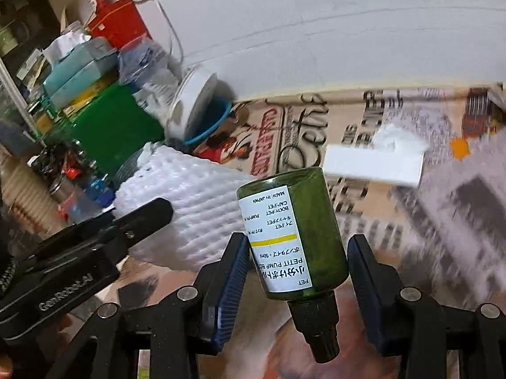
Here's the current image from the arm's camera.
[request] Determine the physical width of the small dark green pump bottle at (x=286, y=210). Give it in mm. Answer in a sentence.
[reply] For the small dark green pump bottle at (x=286, y=210), the width is 36 mm.
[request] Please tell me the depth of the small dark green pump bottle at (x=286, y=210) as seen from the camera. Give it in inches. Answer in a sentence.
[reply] The small dark green pump bottle at (x=286, y=210) is at a depth of 4.0 in.
